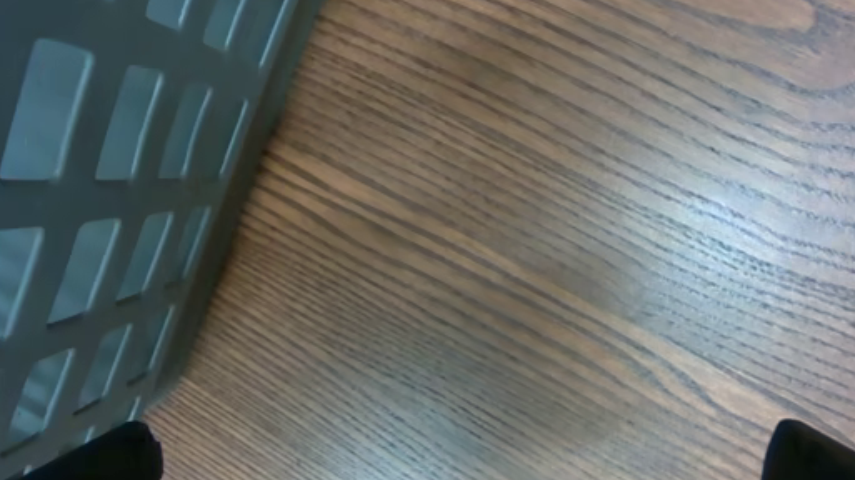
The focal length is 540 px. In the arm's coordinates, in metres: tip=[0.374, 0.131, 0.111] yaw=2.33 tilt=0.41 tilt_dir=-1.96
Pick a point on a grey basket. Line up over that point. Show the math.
Grey basket: pixel (102, 69)
Going straight down, the gripper lands at: (499, 324)
Error right in the picture ≈ -0.081 m
Error up in the picture ≈ 0.074 m
Picture right, in the arm's axes = (cos(yaw), sin(yaw)) = (cos(2.33), sin(2.33)) = (-0.688, 0.725)
Picture up, in the arm's axes = (-sin(yaw), cos(yaw)) = (-0.725, -0.688)
Move = error right × picture right + error up × picture up = -0.081 × (-0.688, 0.725) + 0.074 × (-0.725, -0.688) = (0.002, -0.110) m
New position = tip + move = (0.374, 0.131) + (0.002, -0.110) = (0.376, 0.021) m
Length of the move = √(0.002² + (-0.110)²) = 0.110 m
Lined up already (within 0.02 m)? 0.110 ≥ 0.02, so no
